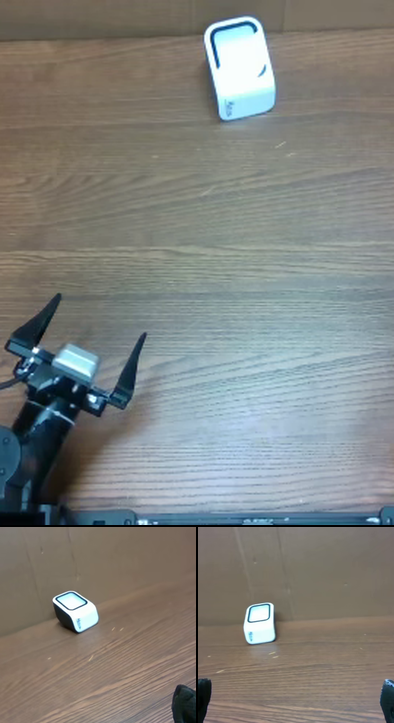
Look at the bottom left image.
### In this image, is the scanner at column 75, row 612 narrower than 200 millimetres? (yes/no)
Yes

